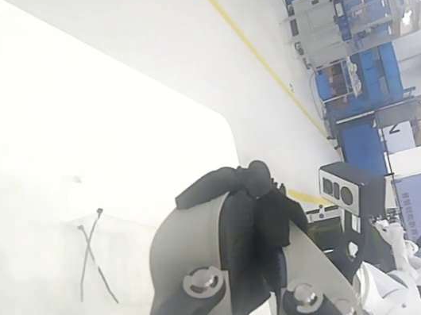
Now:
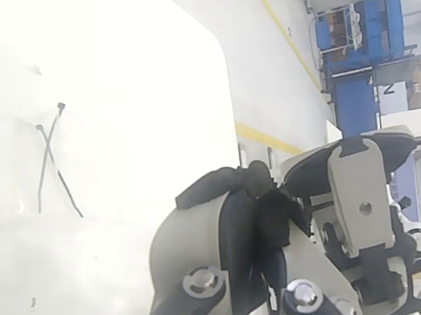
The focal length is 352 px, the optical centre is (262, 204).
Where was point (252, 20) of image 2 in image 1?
[256, 82]
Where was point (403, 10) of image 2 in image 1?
[397, 57]
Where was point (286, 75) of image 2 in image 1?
[292, 127]
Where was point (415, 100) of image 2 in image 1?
out of view
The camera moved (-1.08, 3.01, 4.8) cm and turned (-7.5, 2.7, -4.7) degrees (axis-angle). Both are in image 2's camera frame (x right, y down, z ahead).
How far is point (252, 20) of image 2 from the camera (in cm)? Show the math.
Match in image 1: (256, 82)
Lens distortion: small
With the camera's turn undone = (256, 82) rotated by (7.5, -2.7, 4.7) degrees = (251, 27)
Shift in y = 27 - 20 = 7 px, too small to triangulate
Estimated depth ~ 313.6 cm
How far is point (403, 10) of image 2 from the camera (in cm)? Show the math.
Match in image 1: (397, 57)
Lens distortion: small
With the camera's turn undone = (397, 57) rotated by (7.5, -2.7, 4.7) degrees = (400, 15)
Shift in y = 15 - 10 = 5 px, too small to triangulate
Estimated depth ~ 515.4 cm
